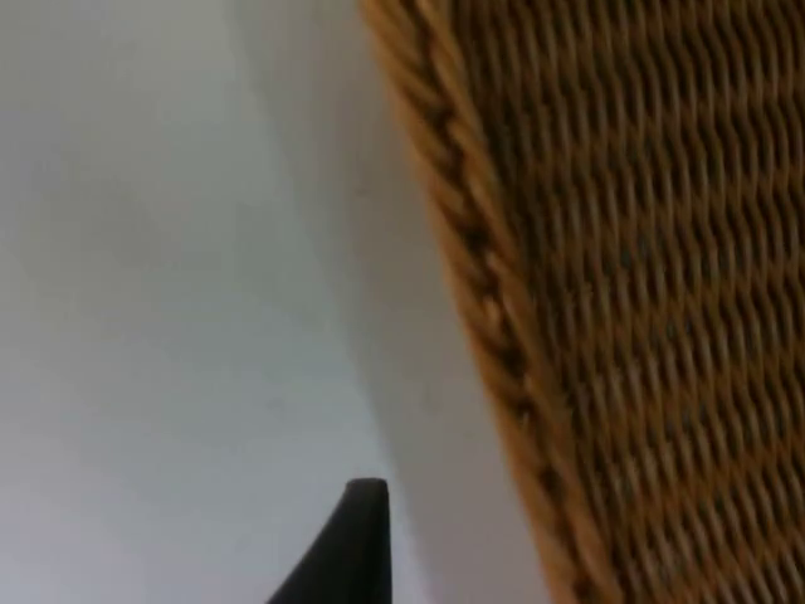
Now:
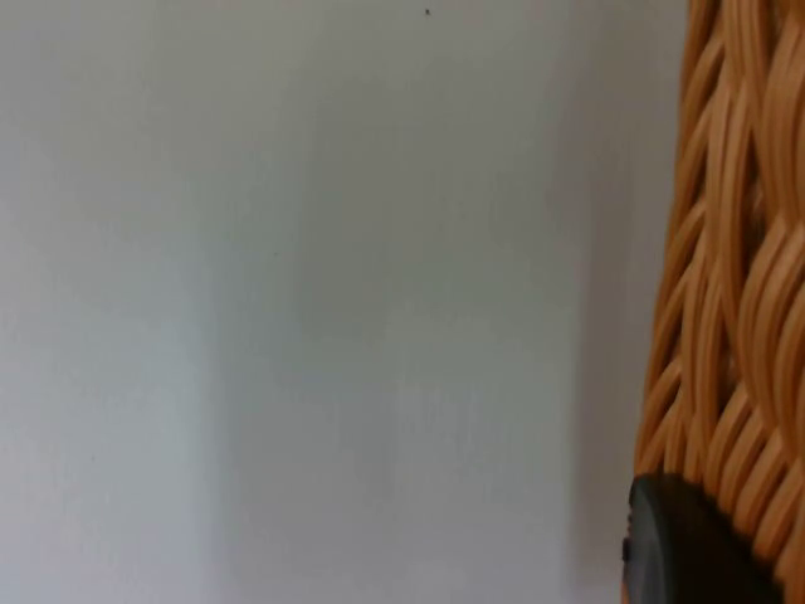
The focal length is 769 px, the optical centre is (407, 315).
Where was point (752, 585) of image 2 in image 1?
on the gripper
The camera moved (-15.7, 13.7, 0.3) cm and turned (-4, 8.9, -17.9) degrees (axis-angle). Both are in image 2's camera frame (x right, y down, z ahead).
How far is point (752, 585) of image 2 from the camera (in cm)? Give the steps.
Match in image 1: it moves with the camera, so can't triangulate
Depth ≈ 11.0 cm
